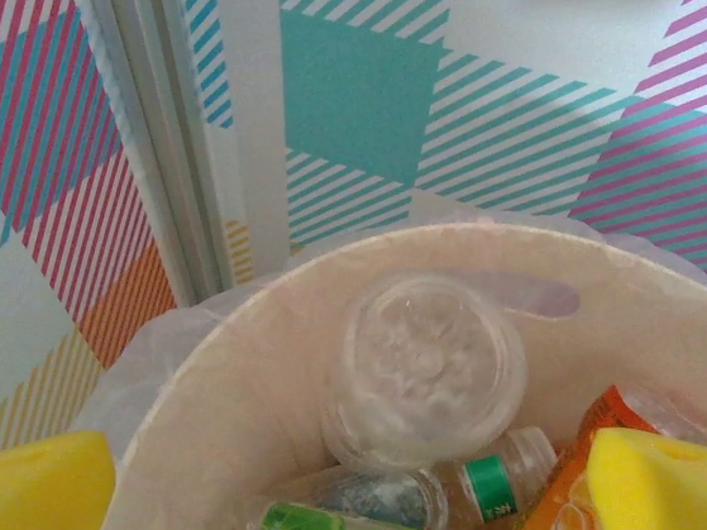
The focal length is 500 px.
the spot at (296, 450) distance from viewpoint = 25 cm
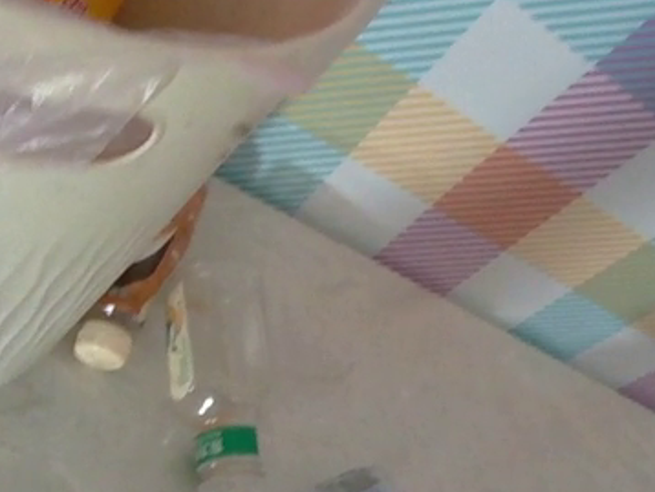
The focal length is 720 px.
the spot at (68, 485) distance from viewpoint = 40 cm
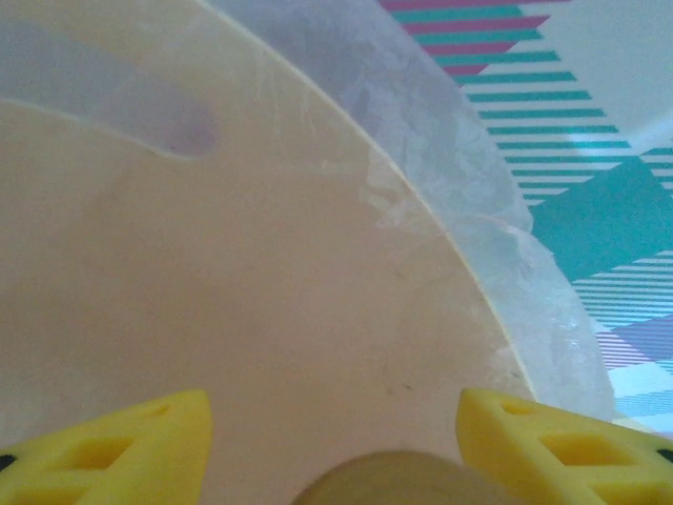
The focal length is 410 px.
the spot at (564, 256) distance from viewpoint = 26 cm
